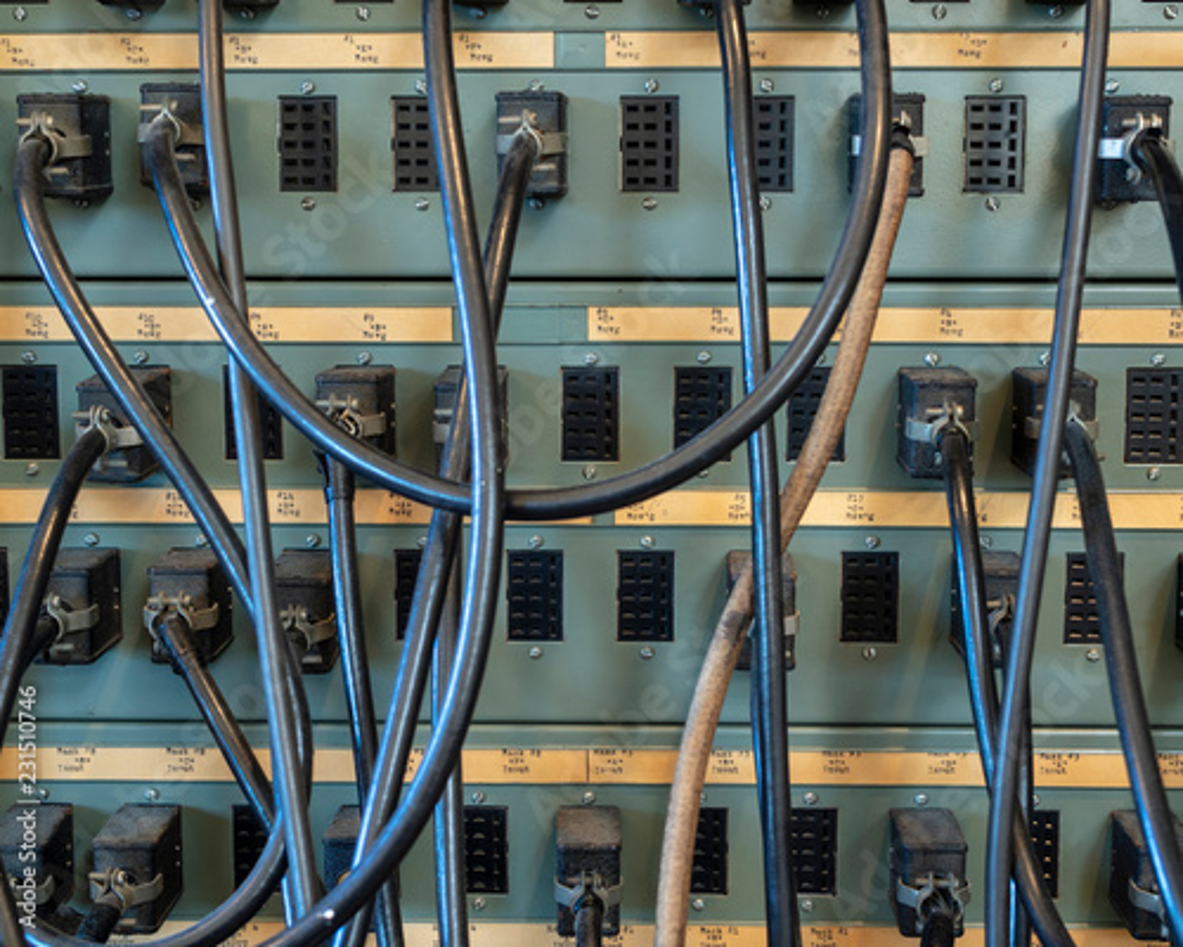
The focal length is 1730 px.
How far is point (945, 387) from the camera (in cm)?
80.6
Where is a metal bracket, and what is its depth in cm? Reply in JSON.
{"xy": [124, 888], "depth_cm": 82.7}
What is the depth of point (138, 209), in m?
0.825
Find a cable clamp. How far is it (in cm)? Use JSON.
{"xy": [180, 609], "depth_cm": 81.8}
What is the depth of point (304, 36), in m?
0.812
